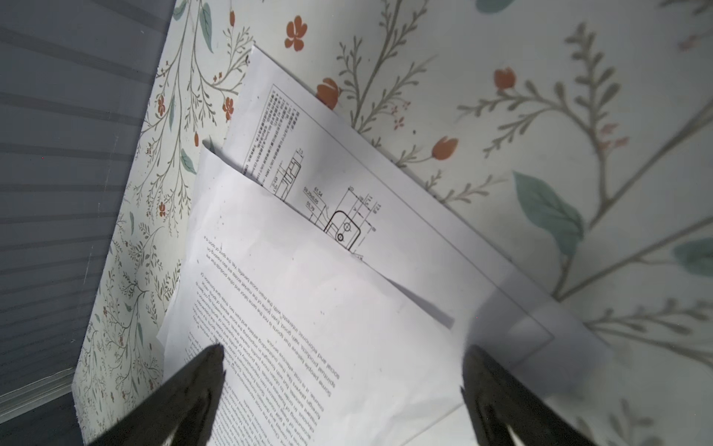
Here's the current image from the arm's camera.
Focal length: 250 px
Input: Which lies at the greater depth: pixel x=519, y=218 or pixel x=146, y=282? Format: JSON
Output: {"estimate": "pixel x=146, y=282"}
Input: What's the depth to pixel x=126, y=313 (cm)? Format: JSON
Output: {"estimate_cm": 34.7}
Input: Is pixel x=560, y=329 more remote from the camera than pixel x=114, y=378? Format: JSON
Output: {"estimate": false}
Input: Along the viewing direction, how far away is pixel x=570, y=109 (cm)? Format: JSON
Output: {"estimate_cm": 7.7}
